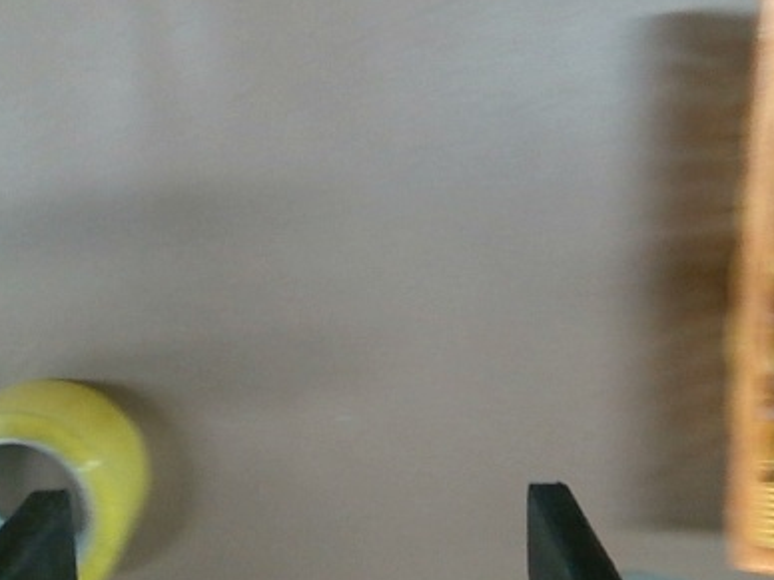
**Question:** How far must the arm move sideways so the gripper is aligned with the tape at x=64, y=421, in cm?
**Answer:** Best guess: 13.0 centimetres to the left.

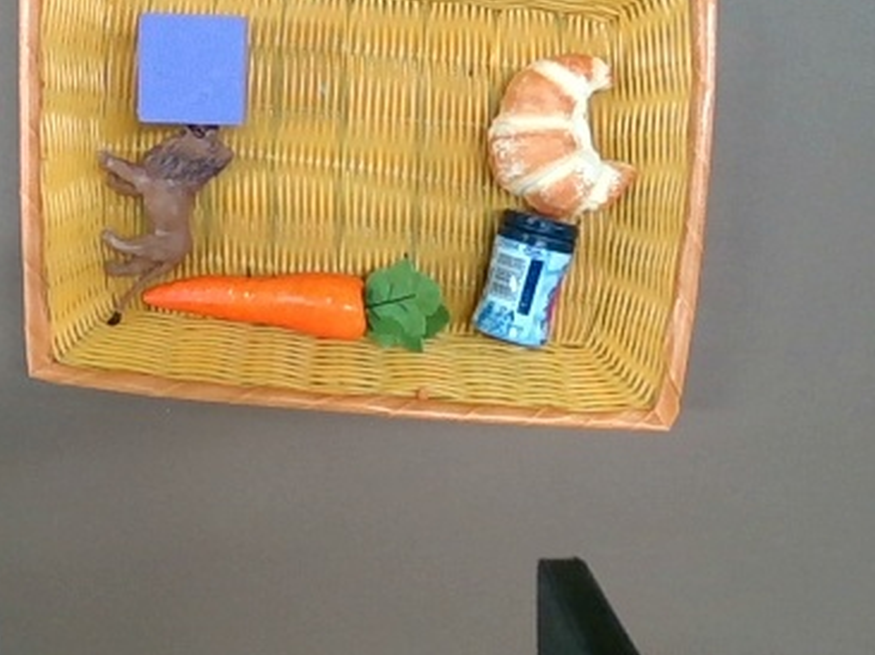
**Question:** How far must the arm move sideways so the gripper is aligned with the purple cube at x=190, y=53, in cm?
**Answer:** Best guess: 6.4 centimetres to the left.

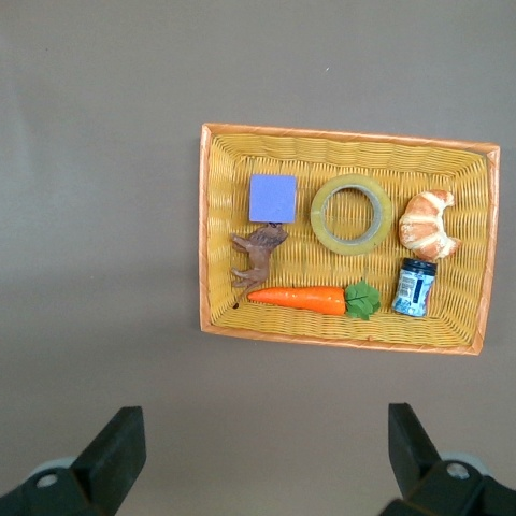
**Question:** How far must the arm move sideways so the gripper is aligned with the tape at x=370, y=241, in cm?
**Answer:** Best guess: 12.0 centimetres to the right.

